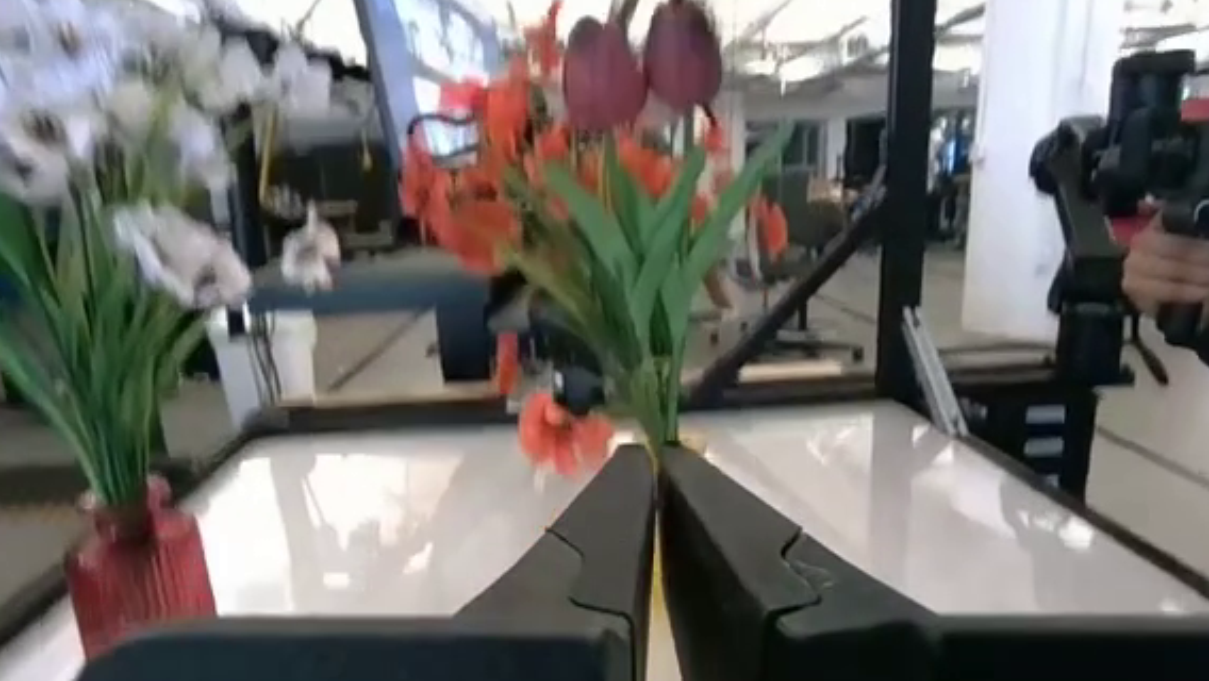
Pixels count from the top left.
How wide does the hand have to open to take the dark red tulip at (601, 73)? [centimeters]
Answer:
3.4
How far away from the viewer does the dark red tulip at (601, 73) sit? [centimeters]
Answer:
28.2
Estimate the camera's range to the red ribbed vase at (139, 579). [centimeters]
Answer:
29.5
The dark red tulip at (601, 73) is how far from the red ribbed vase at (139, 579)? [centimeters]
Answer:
29.2
